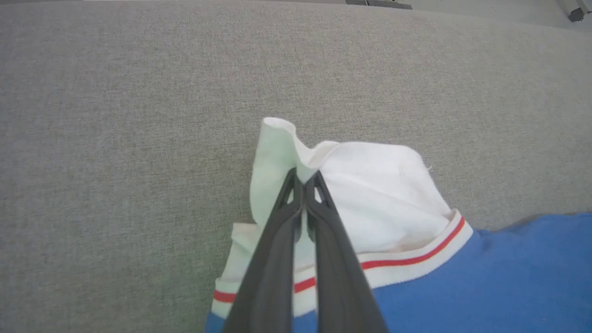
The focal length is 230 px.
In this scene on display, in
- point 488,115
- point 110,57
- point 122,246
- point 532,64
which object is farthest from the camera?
point 532,64

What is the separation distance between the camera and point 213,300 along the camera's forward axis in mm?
109

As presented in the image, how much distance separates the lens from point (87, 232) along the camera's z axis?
10.7 centimetres

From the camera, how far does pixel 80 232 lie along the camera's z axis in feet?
0.348

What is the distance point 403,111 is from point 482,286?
127mm

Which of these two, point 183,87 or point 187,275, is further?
point 183,87

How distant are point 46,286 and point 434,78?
26.1 centimetres

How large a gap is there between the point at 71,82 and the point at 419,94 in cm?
21.9

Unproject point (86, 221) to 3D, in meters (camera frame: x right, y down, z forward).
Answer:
(-0.102, 0.031, 0.108)

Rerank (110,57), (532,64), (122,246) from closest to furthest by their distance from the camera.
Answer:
(122,246)
(110,57)
(532,64)

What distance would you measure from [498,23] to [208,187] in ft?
0.973

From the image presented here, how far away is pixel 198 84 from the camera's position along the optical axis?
0.445 feet

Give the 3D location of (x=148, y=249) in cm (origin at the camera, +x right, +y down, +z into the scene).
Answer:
(-7.1, 4.4, 10.9)

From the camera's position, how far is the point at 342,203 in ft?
0.418

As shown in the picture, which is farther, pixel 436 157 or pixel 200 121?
pixel 436 157

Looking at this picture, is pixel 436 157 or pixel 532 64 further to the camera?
pixel 532 64

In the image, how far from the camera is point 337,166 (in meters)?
0.130

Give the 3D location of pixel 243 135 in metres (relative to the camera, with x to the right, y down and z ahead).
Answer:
(-0.030, -0.013, 0.131)

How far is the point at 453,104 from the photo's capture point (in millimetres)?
166

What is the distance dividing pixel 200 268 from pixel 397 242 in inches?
4.49

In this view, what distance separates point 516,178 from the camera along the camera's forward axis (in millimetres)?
161

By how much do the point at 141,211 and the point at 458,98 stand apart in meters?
0.219

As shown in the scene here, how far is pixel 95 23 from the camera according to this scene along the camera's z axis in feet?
0.453
